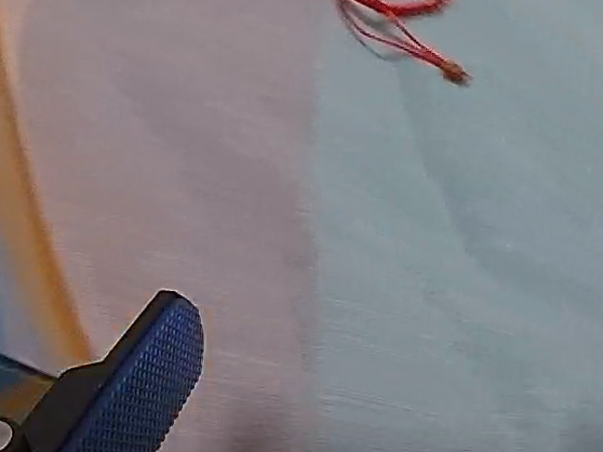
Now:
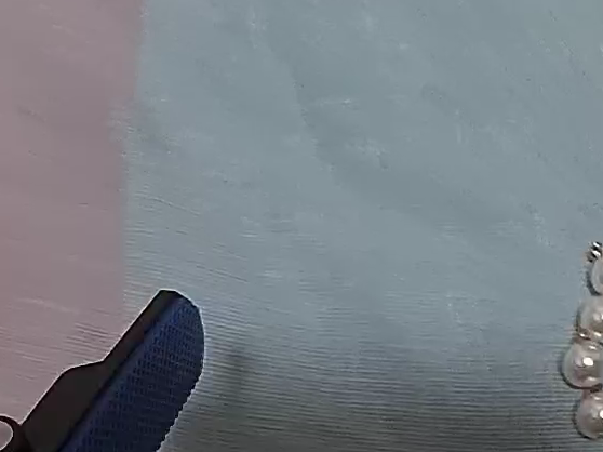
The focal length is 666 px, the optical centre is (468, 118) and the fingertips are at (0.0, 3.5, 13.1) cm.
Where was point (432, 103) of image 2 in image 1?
[550, 209]
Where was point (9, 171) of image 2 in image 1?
[196, 244]
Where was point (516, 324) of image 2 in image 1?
out of view
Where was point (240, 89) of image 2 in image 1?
[401, 191]
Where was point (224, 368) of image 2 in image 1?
[390, 407]
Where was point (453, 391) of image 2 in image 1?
[566, 424]
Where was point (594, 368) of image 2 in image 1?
out of view
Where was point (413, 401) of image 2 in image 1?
[536, 432]
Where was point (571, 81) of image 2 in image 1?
out of view
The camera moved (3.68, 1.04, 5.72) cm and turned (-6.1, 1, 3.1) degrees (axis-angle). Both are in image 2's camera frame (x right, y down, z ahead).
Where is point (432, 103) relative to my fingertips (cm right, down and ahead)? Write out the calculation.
Match in image 1: (550, 209)
Lens distortion: small
Corrected for the turn = (550, 209) rotated by (6.1, -1, -3.1) degrees = (540, 133)
Shift in x = 540 − 432 = 108 px
Pixels from centre = 540 − 468 = 72 px
Depth = (focal length × move right − pixels from centre × move ahead) ÷ shift = (666 × 3.68 − 72 × 5.72) ÷ 108 = (2450.88 − 411.84) ÷ 108 = 2039.04 ÷ 108 = 18.9 cm
Right of the camera = (x − centre x) × depth ÷ focal length = (432 − 468) × 18.9 ÷ 666 = -1.0 cm
Down from the camera = (y − centre y) × depth ÷ focal length = (103 − 118) × 18.9 ÷ 666 = -0.4 cm
Offset = (right, down, depth) − fingertips = (-1.0, -0.4, 18.9) − (0.0, 3.5, 13.1) = (-1.0, -3.9, 5.8) cm
Between the fingers? no
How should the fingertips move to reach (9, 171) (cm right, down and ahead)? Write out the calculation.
Match in image 1: (196, 244)
Lens distortion: too large to triangulate
Depth by eye ≈ 16.4 cm
Right of the camera ≈ -13.7 cm
Down from the camera ≈ 1.6 cm
Offset = (right, down, depth) − fingertips = (-13.7, 1.6, 16.4) − (0.0, 3.5, 13.1) = (-13.7, -1.9, 3.3) cm
Between the fingers? no
